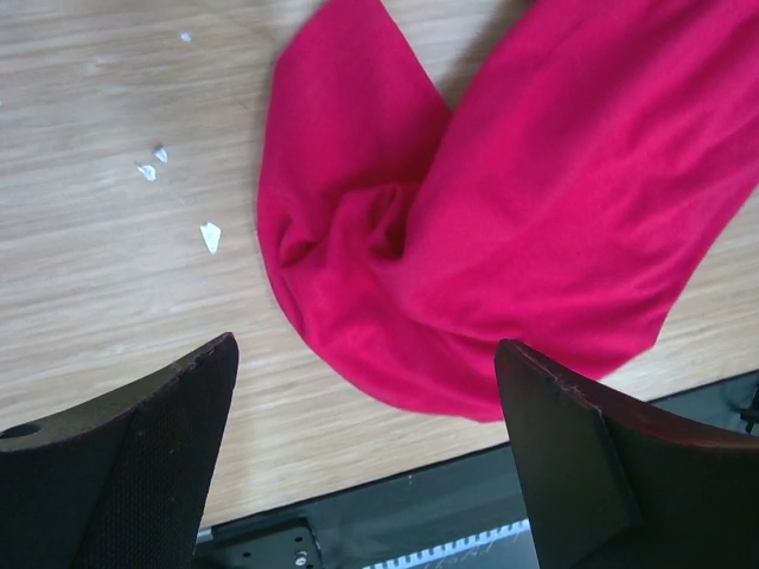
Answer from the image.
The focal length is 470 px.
So is the cloth at (x=554, y=269) left of the fingers, or right of them? Reply in plain English.
From the hand's current position, the cloth at (x=554, y=269) is to the right.

How far does the TCP still need to travel forward to reach the level of the cloth at (x=554, y=269) in cm? Reply in plain English.
The axial distance from the jaws to the cloth at (x=554, y=269) is 11.2 cm.

